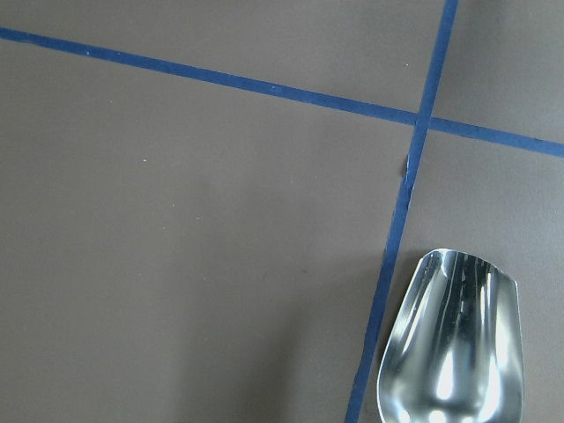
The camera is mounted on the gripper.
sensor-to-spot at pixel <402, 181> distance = 322 mm
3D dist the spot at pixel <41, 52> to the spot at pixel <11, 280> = 199 mm
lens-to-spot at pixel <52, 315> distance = 342 mm
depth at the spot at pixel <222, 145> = 336 mm
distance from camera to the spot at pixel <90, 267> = 341 mm
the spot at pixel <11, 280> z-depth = 347 mm
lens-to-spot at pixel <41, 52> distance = 354 mm
